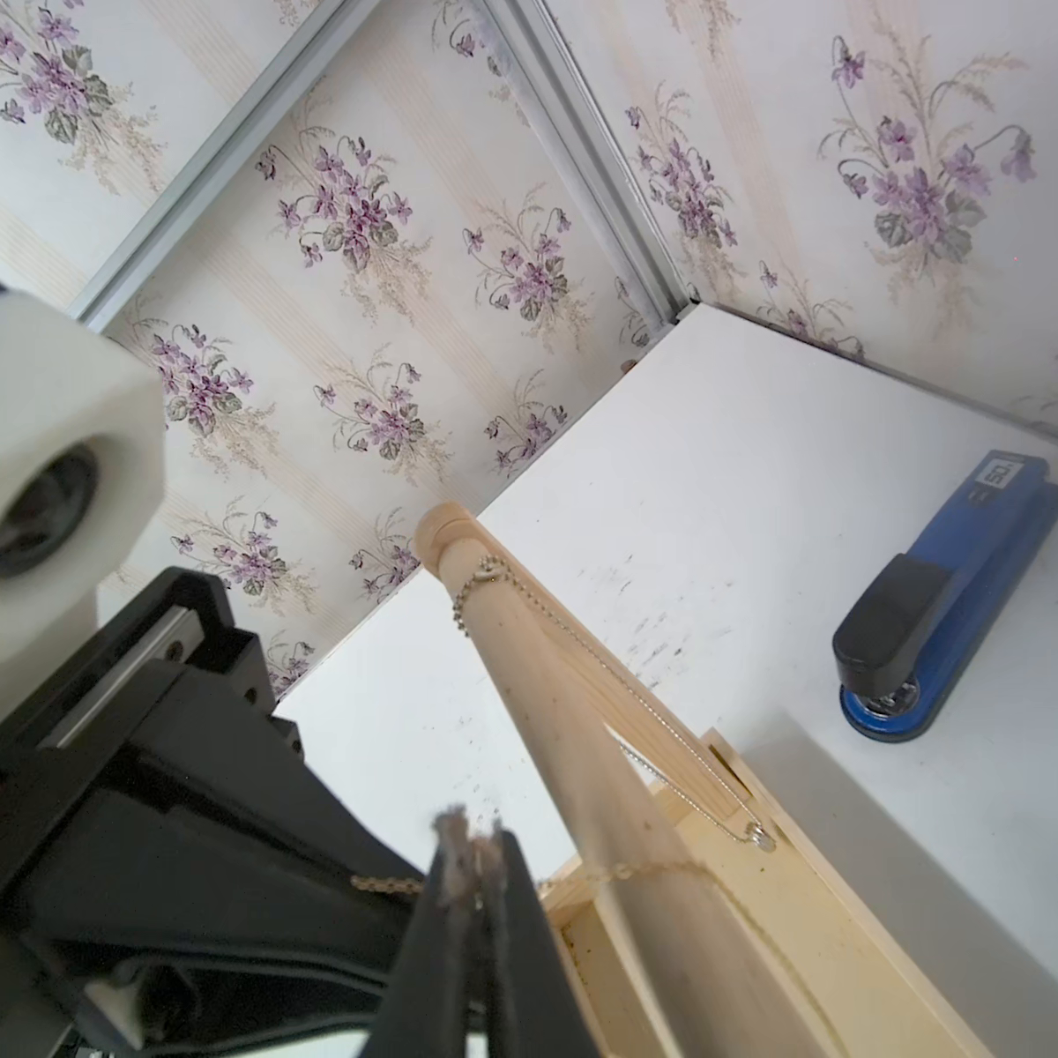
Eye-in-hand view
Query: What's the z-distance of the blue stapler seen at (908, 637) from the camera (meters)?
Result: approximately 0.272 m
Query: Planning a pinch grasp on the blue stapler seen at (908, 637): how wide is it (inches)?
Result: approximately 2.4 in
